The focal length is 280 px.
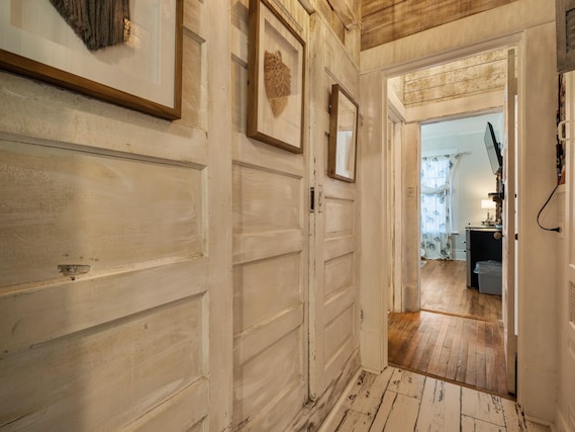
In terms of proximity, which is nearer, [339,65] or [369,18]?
[339,65]

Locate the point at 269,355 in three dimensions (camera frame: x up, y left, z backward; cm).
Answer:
(-56, 8, -112)

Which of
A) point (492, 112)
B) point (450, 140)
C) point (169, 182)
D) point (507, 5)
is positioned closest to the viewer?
point (169, 182)

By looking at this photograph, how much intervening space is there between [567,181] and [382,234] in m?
0.96

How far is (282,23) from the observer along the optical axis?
112 cm

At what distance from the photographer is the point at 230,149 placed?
86 cm

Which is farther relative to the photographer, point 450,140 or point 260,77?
point 450,140

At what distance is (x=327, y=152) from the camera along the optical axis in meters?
1.54

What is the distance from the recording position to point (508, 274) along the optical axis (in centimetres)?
190

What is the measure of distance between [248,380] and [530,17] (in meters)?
2.28

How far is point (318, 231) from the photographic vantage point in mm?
1417

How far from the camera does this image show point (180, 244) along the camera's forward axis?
0.71 metres

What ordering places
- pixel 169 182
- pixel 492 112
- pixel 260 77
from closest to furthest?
pixel 169 182 < pixel 260 77 < pixel 492 112

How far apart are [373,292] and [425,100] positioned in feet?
7.80

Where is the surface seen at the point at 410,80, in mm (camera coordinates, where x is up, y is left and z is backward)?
(1547, -1402, -3250)

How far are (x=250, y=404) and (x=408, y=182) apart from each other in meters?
2.97

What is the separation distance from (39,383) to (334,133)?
148cm

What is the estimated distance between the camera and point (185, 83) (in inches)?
28.6

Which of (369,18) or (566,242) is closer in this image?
(566,242)

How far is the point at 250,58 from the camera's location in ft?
3.22

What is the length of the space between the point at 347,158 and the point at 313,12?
0.78 meters

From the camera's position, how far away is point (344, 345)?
1775 millimetres

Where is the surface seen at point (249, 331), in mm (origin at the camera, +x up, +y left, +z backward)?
(-417, 141, -1005)
